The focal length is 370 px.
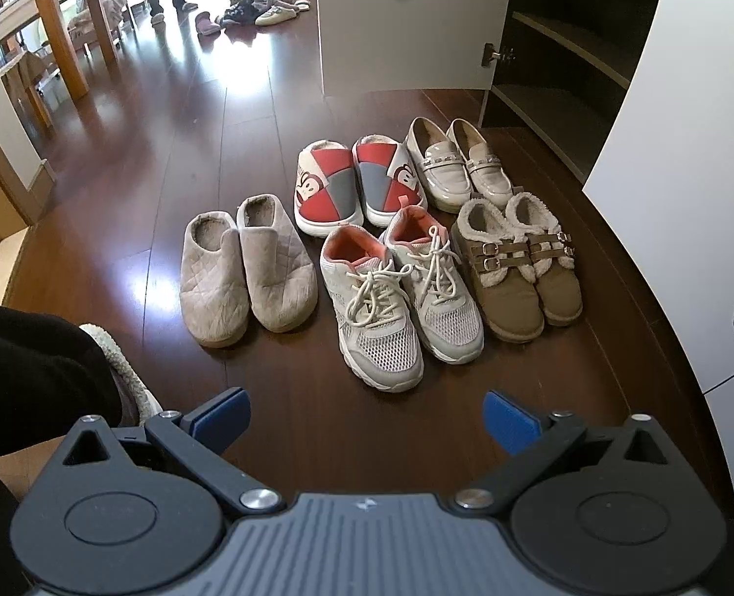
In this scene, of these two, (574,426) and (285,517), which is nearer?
(285,517)

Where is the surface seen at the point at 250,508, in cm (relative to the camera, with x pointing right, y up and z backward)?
(-2.2, -4.0, -5.9)

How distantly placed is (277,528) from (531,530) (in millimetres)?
44

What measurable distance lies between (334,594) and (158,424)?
7.3 centimetres

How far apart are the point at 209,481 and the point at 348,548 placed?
0.036m

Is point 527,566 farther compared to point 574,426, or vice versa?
point 574,426

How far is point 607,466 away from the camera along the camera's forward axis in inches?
2.52

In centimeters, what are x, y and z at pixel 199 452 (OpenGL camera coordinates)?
(-4.1, -3.7, -7.7)

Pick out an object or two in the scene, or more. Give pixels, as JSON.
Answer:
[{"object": "open shoe cabinet", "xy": [558, 70]}]

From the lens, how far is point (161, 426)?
0.282 feet

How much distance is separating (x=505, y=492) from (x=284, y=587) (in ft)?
0.153

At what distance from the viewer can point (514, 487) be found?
0.064 m

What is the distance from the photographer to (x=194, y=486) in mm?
62

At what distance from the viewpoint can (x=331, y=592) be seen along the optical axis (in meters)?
0.039

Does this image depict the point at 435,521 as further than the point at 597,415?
No

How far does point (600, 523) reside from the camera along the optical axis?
46 millimetres

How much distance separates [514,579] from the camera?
3.9cm

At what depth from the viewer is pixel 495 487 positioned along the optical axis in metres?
0.065
